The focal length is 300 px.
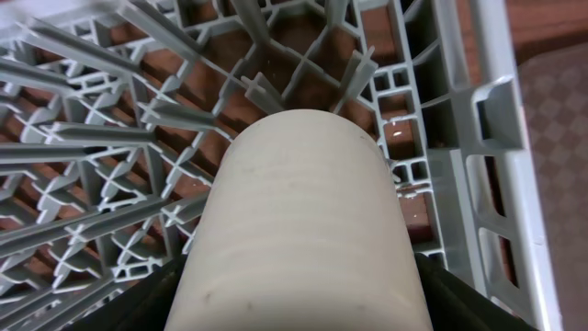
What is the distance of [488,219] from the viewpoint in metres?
0.158

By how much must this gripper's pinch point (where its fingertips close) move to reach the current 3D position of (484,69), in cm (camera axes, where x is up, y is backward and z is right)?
(7.6, -3.5, 8.4)

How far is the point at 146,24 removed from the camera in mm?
154

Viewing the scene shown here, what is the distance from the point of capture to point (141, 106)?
218 mm

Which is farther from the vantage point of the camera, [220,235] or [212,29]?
[212,29]

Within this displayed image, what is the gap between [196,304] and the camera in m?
0.063

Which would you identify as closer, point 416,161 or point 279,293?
point 279,293

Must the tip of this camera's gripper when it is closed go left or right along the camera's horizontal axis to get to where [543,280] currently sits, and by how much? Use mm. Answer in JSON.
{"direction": "right", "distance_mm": 109}

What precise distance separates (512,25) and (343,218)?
0.766ft

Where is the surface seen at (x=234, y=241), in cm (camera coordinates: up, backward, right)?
(-1.8, -7.1, -1.5)

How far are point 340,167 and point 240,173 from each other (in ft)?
0.100

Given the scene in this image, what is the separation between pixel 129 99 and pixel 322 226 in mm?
217

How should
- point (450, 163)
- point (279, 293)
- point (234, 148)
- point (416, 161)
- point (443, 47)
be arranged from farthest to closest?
point (416, 161), point (450, 163), point (443, 47), point (234, 148), point (279, 293)

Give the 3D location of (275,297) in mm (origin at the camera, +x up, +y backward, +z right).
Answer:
(-26, -59, -4)

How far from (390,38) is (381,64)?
2.0 cm

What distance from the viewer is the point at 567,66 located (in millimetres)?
211

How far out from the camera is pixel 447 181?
0.195m

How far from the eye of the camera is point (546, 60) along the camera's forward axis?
0.692 feet

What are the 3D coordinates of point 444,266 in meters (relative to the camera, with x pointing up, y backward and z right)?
(-0.073, -0.215, 0.107)

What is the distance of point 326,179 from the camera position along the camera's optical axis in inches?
3.29

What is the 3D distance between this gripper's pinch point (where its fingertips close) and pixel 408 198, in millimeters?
150

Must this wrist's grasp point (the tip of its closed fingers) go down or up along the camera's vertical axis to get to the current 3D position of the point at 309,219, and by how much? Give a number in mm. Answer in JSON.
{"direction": "up", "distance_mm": 21}

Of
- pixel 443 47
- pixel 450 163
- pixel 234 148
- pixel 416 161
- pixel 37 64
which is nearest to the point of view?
pixel 234 148

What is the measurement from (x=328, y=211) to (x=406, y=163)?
0.152 meters

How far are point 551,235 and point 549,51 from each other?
13.4 cm

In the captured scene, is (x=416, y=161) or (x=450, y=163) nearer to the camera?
(x=450, y=163)

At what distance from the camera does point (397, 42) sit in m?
0.211
